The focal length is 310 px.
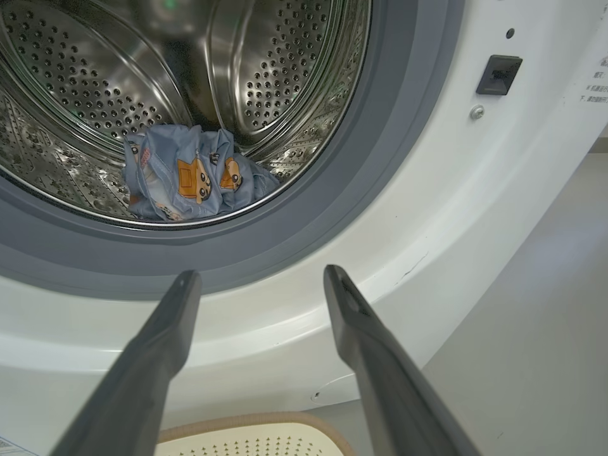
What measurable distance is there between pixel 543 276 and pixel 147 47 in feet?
2.921

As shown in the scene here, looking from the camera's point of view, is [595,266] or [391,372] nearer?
[391,372]

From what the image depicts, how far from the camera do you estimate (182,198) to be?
0.315 metres

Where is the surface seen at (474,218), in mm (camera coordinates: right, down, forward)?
(123, -7, 241)

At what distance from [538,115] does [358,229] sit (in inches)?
5.11

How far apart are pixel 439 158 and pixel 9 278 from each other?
0.935 feet

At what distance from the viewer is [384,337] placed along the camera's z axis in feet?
0.271

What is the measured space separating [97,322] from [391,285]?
237mm

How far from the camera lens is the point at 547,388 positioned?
1.757ft

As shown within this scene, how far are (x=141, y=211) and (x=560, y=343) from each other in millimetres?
740

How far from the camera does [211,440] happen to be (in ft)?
1.061

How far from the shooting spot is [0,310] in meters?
0.183

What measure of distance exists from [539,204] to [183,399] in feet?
1.196

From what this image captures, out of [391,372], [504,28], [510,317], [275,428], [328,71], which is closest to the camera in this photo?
[391,372]

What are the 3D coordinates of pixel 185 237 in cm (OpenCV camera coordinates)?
(-10.7, 0.9, 26.8)

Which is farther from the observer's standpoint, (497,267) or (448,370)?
(448,370)

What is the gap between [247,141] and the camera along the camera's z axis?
50.5 centimetres

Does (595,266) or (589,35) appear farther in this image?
(595,266)

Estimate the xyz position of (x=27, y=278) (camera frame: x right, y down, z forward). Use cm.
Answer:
(-17.4, 3.2, 17.5)

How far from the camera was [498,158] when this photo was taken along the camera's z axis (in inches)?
8.60

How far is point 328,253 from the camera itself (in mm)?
251

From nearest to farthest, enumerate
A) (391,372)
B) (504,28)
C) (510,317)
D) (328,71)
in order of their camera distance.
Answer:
(391,372) → (504,28) → (328,71) → (510,317)

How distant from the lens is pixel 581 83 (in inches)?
7.13
